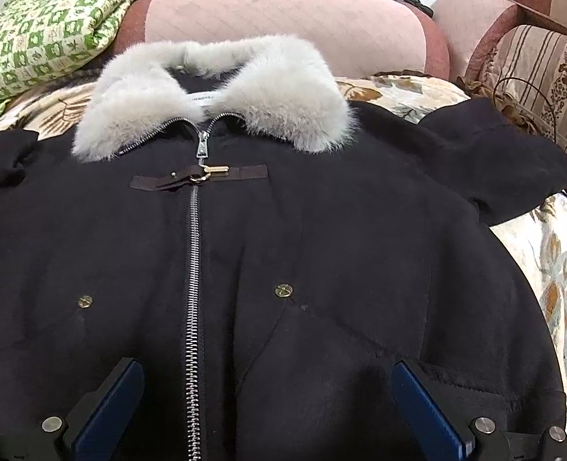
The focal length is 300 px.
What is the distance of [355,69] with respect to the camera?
23.47 inches

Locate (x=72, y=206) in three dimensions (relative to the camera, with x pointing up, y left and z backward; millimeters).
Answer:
(28, 182, -216)

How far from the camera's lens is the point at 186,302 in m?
0.169

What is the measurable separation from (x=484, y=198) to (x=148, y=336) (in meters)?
0.310

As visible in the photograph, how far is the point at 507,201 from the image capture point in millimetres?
267

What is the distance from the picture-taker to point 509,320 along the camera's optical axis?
149 millimetres

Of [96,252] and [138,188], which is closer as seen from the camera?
[96,252]

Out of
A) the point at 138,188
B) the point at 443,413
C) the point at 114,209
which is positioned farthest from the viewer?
the point at 138,188

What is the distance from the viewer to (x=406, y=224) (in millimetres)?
215

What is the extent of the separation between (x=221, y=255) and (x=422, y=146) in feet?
0.749

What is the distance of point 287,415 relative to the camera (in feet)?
0.359

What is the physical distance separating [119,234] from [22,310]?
0.303 feet

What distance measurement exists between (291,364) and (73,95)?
2.132 ft

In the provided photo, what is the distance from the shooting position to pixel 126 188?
9.62 inches

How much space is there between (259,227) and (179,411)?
135 millimetres

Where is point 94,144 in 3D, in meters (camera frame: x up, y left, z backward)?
(0.103, 0.205, -0.275)

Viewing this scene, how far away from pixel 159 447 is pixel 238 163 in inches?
9.61

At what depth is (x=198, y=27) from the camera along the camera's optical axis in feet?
1.650

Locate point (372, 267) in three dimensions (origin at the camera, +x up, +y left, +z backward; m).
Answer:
(-0.022, -0.057, -0.184)

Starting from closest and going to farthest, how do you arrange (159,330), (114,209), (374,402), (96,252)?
(374,402), (159,330), (96,252), (114,209)

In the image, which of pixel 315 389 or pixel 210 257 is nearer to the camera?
pixel 315 389

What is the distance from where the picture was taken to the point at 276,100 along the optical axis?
0.991 feet

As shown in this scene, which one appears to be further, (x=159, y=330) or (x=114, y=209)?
(x=114, y=209)
